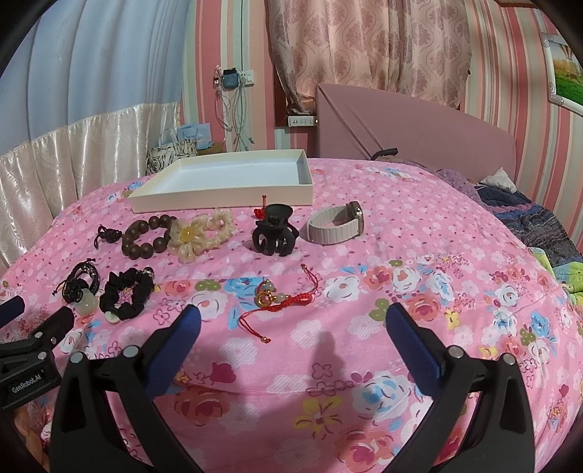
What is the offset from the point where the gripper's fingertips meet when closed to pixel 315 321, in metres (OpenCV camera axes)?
(0.018, 0.030, 0.044)

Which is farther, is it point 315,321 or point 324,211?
point 324,211

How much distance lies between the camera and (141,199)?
1.080ft

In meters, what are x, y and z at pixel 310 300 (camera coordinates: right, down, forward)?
(0.016, 0.054, 0.192)

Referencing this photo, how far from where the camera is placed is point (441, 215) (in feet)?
1.03

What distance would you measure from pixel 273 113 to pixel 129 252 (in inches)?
46.30

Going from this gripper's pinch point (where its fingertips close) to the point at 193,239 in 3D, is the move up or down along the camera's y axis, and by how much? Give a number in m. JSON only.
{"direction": "up", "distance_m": 0.035}

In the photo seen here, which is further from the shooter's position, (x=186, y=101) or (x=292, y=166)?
(x=186, y=101)

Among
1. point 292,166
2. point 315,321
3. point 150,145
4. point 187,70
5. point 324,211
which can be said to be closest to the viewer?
point 315,321

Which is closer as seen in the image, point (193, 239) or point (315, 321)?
point (315, 321)

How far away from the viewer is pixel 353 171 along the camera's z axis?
0.46 m

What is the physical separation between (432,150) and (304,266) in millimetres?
1462

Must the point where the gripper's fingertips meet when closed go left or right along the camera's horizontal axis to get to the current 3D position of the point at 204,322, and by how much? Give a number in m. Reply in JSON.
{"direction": "left", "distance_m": 0.075}

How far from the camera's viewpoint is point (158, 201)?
0.33 meters

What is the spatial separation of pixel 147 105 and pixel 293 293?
89.9 cm

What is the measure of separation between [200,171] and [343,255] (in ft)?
1.45

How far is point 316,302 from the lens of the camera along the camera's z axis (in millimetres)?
190

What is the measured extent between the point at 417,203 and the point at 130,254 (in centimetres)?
44.6

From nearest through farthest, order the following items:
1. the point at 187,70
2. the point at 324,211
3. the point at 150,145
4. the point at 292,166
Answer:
the point at 324,211 → the point at 292,166 → the point at 150,145 → the point at 187,70

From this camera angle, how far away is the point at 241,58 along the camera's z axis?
931 mm

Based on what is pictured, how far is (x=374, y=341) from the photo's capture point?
153 mm

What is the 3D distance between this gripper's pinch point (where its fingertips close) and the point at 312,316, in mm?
57

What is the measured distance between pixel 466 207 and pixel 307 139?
107.9 cm

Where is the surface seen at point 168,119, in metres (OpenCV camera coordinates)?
(-0.730, -0.711, 1.046)

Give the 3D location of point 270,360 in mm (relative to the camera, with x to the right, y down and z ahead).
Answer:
(-15, 87, 144)

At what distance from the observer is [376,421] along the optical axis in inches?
3.97

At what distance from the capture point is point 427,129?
113.5 centimetres
